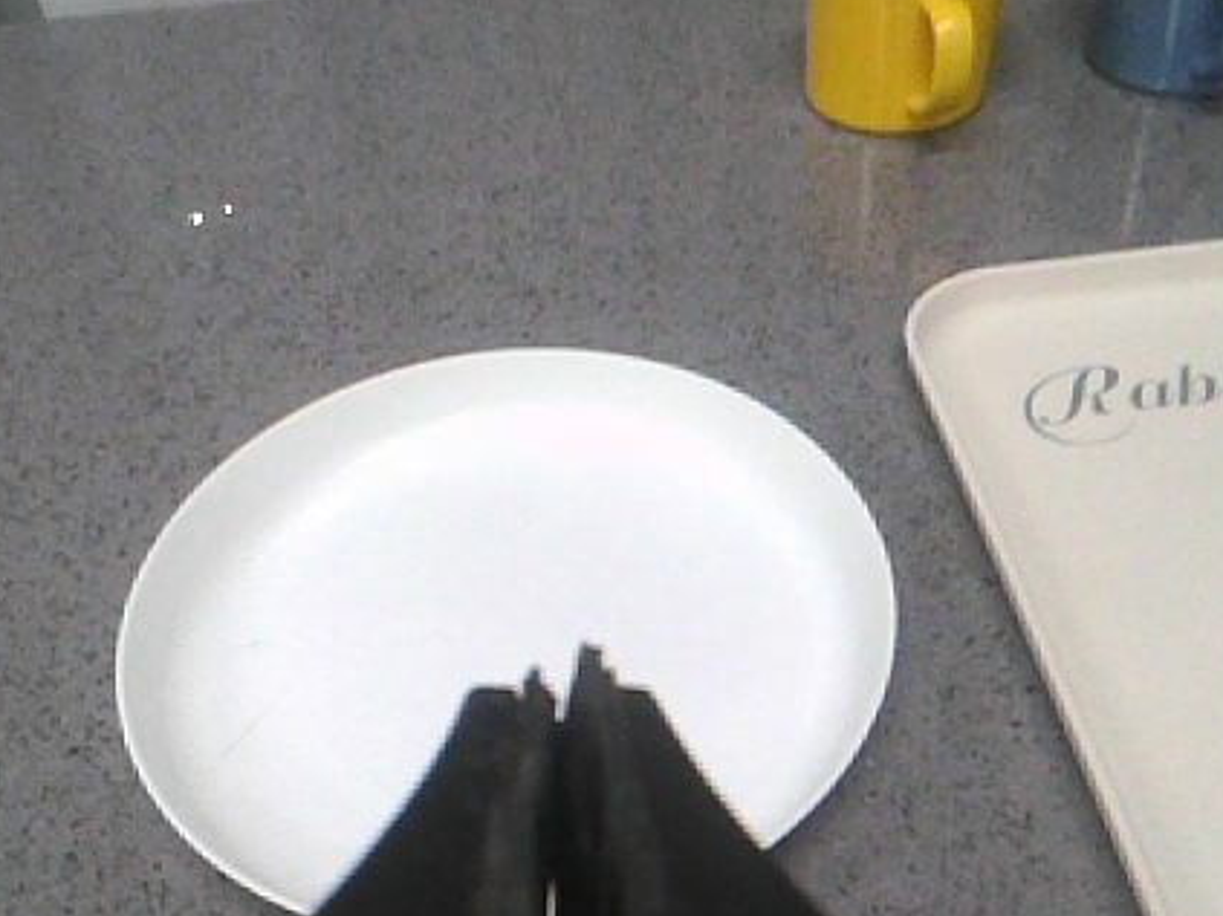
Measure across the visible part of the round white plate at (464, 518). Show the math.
Real size ~ 18.5 cm
Edge pixels: (117, 671), (887, 559)
Size in pixels = sqrt((887 - 117)**2 + (671 - 559)**2) = 778 px
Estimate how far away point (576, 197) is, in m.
0.507
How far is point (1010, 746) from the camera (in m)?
0.321
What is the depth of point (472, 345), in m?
0.450
